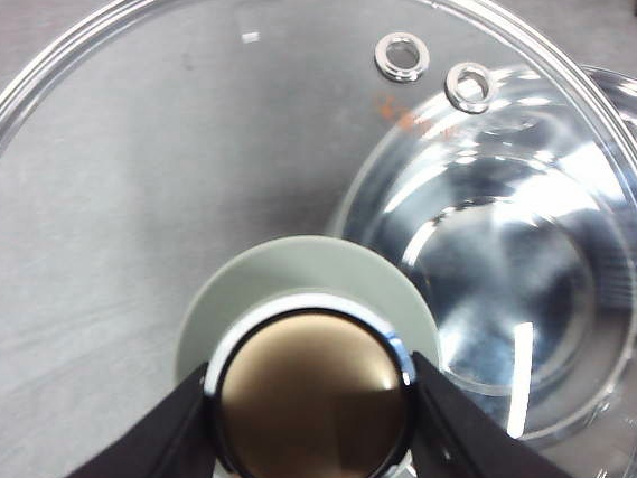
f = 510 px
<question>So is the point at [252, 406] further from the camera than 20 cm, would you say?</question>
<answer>Nope.</answer>
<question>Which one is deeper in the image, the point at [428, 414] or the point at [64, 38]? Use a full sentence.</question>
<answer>Checking the point at [64, 38] against the point at [428, 414], the farther from the camera turns out to be the point at [64, 38].</answer>
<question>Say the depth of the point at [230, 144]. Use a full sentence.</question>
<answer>From the lens, the point at [230, 144] is about 41.3 cm away.</answer>
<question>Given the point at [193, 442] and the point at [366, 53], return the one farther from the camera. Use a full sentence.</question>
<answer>When the point at [193, 442] and the point at [366, 53] are compared by camera distance, the farther is the point at [366, 53].</answer>
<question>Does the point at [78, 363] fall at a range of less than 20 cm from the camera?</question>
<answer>Nope.</answer>
